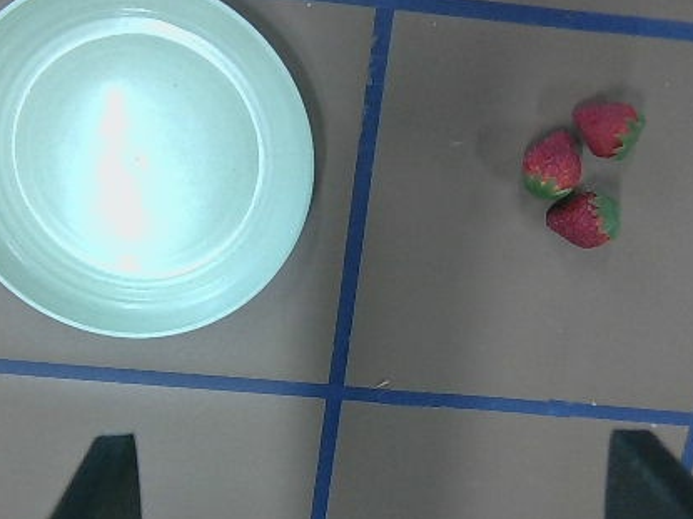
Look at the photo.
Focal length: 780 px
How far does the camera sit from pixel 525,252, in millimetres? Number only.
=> 470
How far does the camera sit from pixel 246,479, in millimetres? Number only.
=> 504
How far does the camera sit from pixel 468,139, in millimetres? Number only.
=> 446
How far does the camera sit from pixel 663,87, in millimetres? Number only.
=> 446
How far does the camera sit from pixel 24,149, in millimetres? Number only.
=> 419
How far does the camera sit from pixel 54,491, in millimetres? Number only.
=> 497
